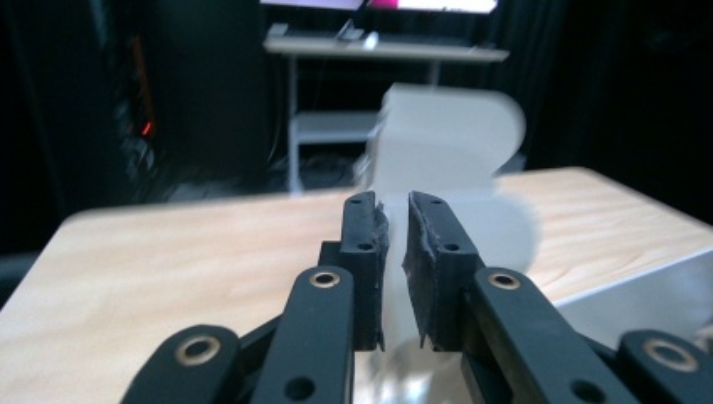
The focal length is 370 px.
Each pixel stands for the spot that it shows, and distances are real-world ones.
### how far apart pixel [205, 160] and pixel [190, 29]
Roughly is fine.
The direct distance between pixel [205, 160] and pixel [190, 29] works out to 57 centimetres.

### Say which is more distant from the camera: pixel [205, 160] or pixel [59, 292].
Of the pair pixel [205, 160] and pixel [59, 292], the one farther out is pixel [205, 160].

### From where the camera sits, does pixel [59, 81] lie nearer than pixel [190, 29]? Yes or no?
yes

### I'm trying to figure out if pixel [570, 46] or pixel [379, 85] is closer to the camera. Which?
The nearer to the camera, of pixel [570, 46] and pixel [379, 85], is pixel [570, 46].

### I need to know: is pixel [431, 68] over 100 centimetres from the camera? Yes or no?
yes

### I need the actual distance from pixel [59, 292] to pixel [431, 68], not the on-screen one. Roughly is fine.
Measured point to point, pixel [59, 292] and pixel [431, 68] are 181 centimetres apart.

